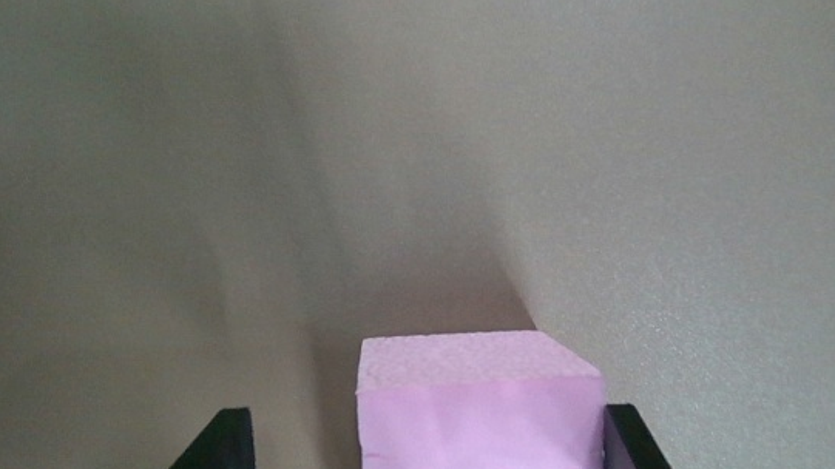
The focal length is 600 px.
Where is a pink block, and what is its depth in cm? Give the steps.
Location: (482, 425)
Edges: (362, 453), (600, 445)
Span in the image = sqrt((600 - 362)^2 + (453 - 445)^2) = 238 px
Real span: about 5.7 cm
Distance from the camera = focal length * real span / span in the image = 600 * 5.7 / 238 = 14.4 cm
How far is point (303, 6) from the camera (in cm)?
20.7
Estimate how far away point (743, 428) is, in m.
0.205
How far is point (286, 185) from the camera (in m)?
0.205
